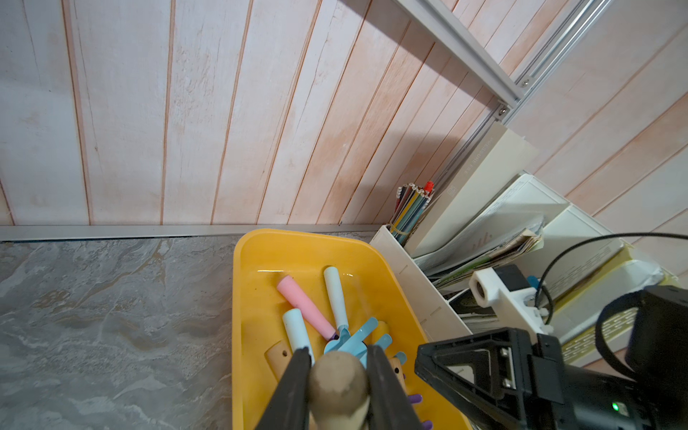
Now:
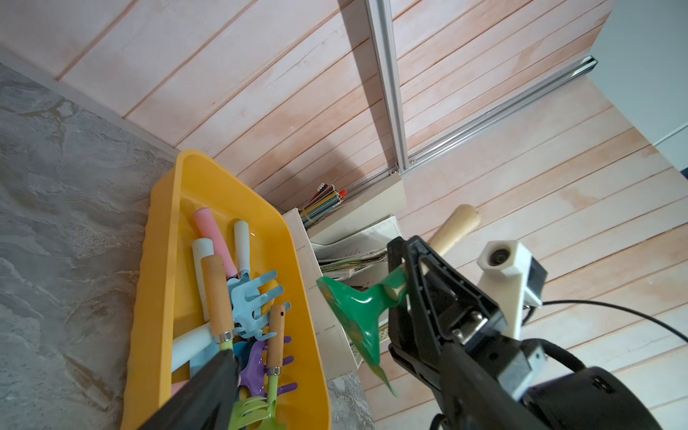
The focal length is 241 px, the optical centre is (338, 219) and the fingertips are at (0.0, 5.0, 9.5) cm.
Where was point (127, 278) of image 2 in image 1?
[229, 382]
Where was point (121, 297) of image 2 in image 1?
[227, 404]
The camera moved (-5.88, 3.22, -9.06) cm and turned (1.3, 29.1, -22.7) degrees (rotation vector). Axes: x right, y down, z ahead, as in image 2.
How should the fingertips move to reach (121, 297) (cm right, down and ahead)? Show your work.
Match in image 1: (227, 404)
Lens distortion: small
Without the rotation = (227, 404) rotated by (-1.3, -29.1, 22.7) degrees = (-139, 414)
Parallax in x = -139 - 121 = -260 px
Pixels from centre = -139 - 338 = -477 px
Depth = (focal length · move right - pixels from centre · move ahead) / parallax = (241 · (-5.88) - (-477) · (-9.06)) / (-260) = (-1417.08 - 4321.62) / (-260) = -5738.7 / (-260) = 22.1 cm
Right of the camera ≈ -19.9 cm
Down from the camera ≈ 6.6 cm
From the fingertips = (right, down, depth) - fingertips = (-19.9, 6.6, 22.1) - (0.0, 5.0, 9.5) = (-19.9, 1.6, 12.6) cm
Between the fingers? no
